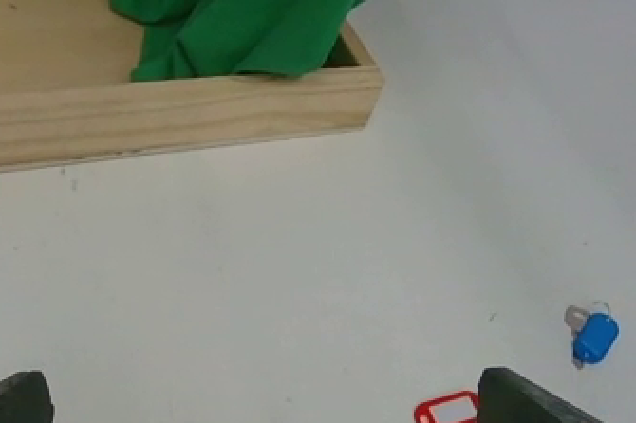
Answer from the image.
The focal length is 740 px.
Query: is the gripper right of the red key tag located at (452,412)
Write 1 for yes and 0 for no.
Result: 0
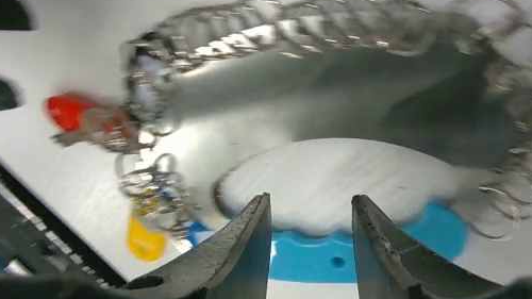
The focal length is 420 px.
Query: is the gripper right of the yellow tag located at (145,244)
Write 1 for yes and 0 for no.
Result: 1
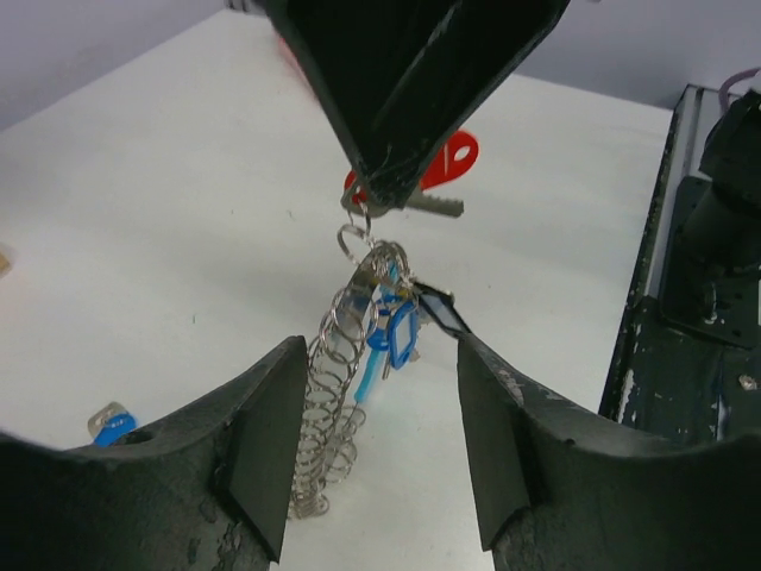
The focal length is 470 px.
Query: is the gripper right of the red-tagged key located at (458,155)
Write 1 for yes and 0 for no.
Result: 0
